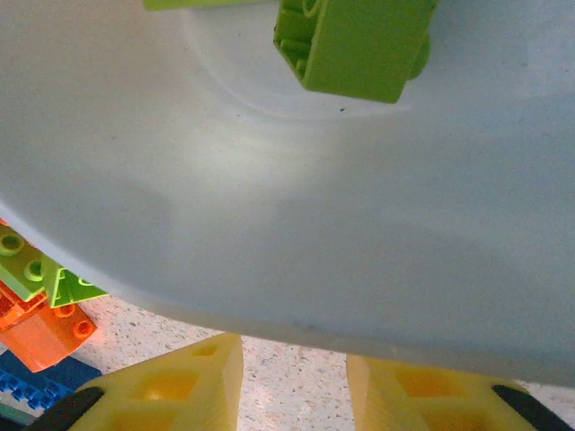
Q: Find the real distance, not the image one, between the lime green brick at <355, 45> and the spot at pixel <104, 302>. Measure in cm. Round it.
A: 20
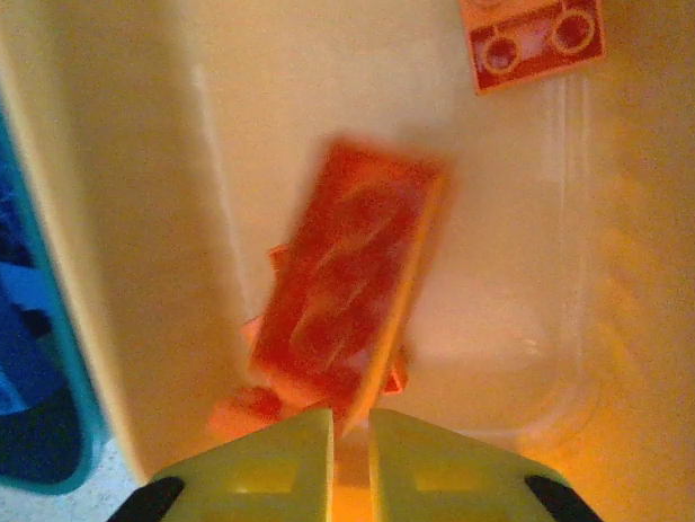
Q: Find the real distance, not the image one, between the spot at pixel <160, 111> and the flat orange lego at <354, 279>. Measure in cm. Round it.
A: 9
